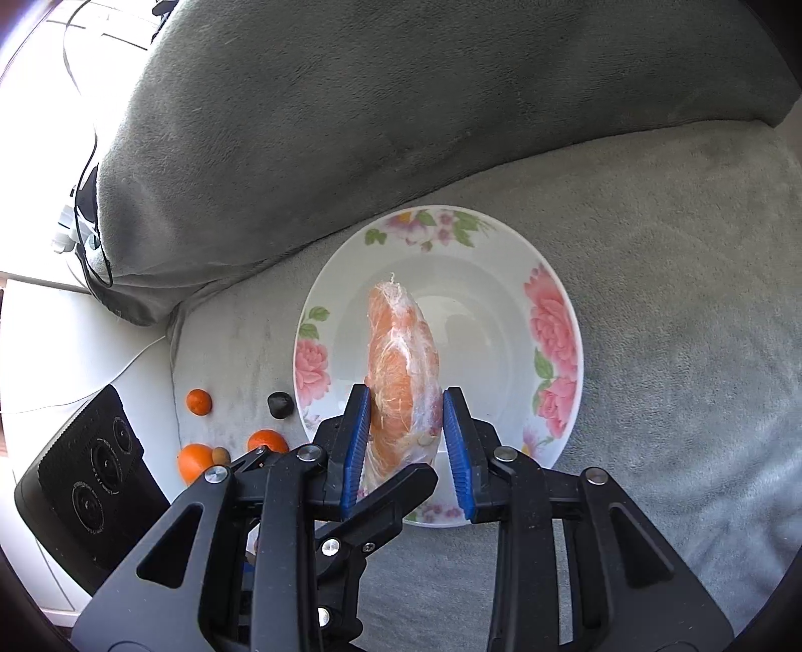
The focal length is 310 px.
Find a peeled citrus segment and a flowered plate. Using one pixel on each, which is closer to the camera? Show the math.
Peeled citrus segment: pixel (402, 354), depth ≈ 11.6 cm
Flowered plate: pixel (494, 304), depth ≈ 15.6 cm
Depths: 11.6 < 15.6
Closer to the camera: peeled citrus segment
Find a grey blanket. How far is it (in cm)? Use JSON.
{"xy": [274, 125], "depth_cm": 12.3}
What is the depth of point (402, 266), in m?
0.188
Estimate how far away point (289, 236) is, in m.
0.242
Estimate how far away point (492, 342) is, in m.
0.158
